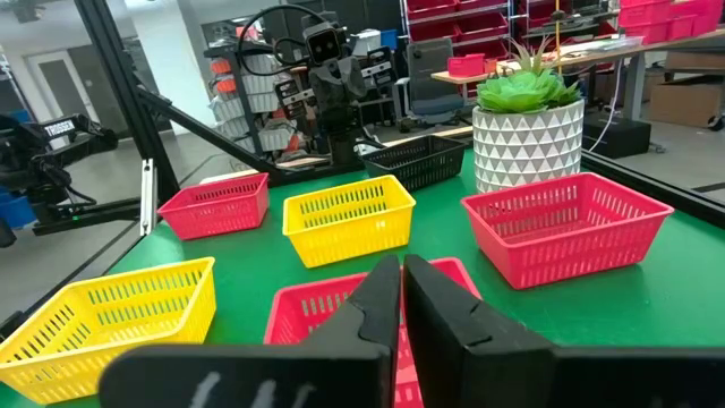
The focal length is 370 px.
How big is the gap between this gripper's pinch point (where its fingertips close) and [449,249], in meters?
0.314

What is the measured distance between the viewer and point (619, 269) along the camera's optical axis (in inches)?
12.99

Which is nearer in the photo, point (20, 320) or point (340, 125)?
point (20, 320)

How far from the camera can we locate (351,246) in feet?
1.368

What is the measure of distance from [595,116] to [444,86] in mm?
1299

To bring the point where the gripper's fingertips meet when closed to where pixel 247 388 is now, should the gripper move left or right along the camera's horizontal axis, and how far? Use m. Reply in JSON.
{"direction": "left", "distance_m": 0.022}

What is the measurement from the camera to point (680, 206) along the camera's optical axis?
0.398m

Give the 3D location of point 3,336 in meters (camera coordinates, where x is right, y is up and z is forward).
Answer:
(-0.355, -0.128, 0.359)

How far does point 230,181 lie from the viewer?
1.984 ft

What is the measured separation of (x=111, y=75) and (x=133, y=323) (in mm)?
481

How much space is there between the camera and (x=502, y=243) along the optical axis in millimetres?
305

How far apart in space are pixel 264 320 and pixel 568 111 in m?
0.391

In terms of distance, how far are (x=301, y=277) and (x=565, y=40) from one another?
3.761m

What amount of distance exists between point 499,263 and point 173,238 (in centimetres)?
48.6

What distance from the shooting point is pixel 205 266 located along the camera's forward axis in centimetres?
36.1

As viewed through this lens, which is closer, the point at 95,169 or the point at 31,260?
the point at 31,260

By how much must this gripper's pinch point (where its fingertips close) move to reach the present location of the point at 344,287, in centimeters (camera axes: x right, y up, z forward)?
(-2.6, -4.7, 18.3)

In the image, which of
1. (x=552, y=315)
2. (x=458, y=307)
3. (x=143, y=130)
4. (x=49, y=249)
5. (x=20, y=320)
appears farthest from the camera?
(x=49, y=249)

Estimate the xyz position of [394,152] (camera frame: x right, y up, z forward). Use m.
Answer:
(0.056, 0.096, 0.662)

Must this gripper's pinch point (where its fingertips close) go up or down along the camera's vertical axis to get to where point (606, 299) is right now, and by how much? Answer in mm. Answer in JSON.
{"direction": "down", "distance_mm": 59}

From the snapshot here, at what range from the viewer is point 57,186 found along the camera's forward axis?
72.2 centimetres

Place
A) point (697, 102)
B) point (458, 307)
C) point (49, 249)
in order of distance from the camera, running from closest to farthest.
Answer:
point (458, 307) → point (697, 102) → point (49, 249)

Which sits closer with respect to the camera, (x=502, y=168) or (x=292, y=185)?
(x=502, y=168)

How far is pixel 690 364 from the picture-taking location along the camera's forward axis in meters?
0.034

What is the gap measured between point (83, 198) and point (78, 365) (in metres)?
0.641

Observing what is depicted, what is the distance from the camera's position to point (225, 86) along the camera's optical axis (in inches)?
102.47

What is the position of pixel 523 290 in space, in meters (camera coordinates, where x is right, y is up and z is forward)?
(0.143, -0.076, 0.327)
